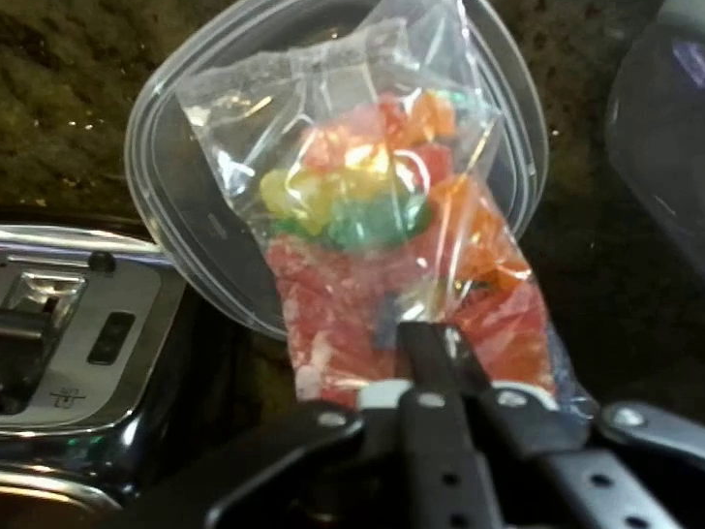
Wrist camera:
Between point (203, 271) and point (313, 263), the nearer to the camera turns out to be point (313, 263).
The estimated depth of the bag @ (368, 190) from the camera is 17cm.
The range from the camera to point (590, 222) is 42cm.
When point (442, 515) and point (376, 359) are compared by distance to the camera, the closer is point (442, 515).
The actual distance between the bag @ (368, 190) and point (558, 491) is close to 9cm.
Looking through the camera, point (558, 491) is about 10cm away.
Point (615, 480) is at a depth of 10cm.
